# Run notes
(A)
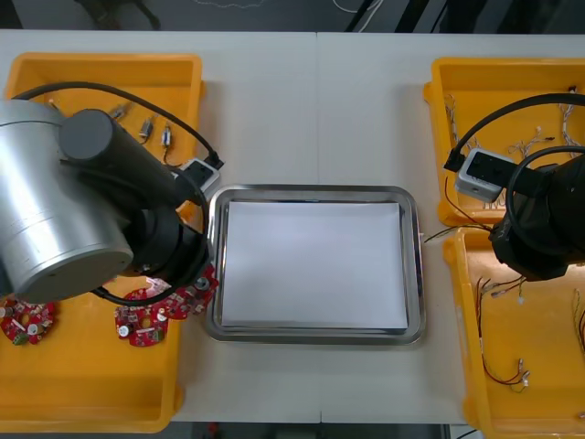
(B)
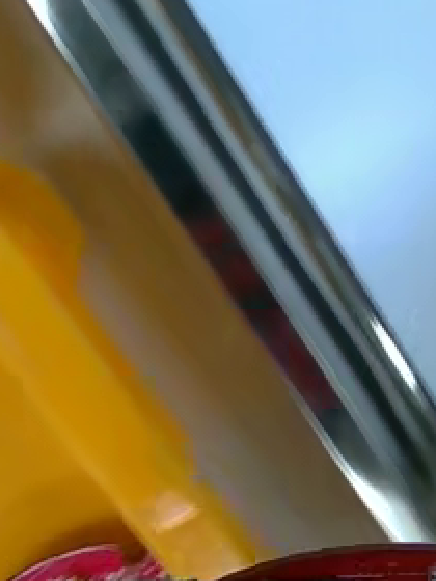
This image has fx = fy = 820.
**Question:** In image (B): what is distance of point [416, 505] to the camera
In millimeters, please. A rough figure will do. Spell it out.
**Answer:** two hundred twenty-six millimetres

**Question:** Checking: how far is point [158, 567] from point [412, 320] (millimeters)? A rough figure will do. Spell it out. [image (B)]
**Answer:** one hundred millimetres

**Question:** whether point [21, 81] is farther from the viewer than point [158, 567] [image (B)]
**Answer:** no

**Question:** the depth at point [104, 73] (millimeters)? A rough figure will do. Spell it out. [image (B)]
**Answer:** one hundred seventy-five millimetres

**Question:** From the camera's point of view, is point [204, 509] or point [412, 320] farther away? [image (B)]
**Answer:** point [412, 320]

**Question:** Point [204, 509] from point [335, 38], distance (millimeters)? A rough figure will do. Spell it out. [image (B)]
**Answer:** one hundred sixteen millimetres

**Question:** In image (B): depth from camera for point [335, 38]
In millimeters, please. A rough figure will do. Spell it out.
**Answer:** two hundred millimetres

